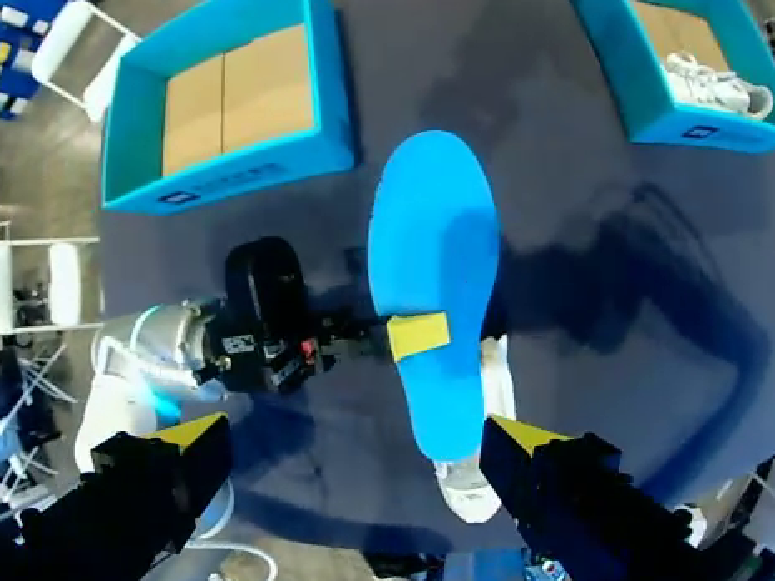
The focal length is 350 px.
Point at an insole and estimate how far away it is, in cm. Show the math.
Pixel: (433, 275)
Opposite edges: (371, 297), (491, 297)
Span in pixels = 491 - 371 = 120 px
Physical span ≈ 8.1 cm
Distance from the camera = focal length · physical span / span in pixels = 350 · 8.1 / 120 = 23.6 cm
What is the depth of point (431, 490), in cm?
47.5
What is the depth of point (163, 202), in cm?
47.0
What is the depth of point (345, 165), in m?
0.450
